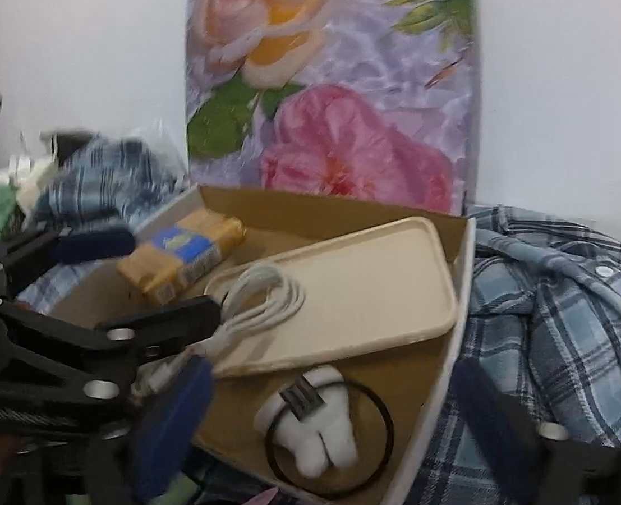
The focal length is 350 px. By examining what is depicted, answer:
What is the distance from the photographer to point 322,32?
0.803 feet

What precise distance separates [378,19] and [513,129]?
156 millimetres

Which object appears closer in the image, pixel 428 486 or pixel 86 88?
pixel 428 486

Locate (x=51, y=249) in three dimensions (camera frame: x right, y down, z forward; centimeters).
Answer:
(-14.2, -0.3, 15.1)

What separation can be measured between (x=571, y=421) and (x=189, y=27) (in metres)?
0.47

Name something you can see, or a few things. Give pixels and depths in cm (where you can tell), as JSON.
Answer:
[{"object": "open cardboard box", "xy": [445, 366]}, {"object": "bundled white charging cable", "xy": [264, 307]}, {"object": "cream phone case", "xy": [359, 284], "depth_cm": 17.8}, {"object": "black elastic ring", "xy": [390, 435]}]

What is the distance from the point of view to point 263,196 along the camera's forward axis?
276mm

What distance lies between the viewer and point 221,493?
0.13m

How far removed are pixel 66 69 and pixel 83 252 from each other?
23.40 inches

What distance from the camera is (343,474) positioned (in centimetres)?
12.9

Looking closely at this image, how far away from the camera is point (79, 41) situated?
1.409ft

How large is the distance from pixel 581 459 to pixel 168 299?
219mm

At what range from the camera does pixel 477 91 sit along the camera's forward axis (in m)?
0.26

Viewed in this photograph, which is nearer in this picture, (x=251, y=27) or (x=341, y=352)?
(x=341, y=352)

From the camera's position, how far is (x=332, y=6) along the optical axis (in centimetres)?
23.2

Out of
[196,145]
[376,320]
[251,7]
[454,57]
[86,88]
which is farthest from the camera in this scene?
[86,88]

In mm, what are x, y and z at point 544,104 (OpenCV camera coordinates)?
(206, -136, 235)

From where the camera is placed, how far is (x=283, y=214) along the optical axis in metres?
0.28
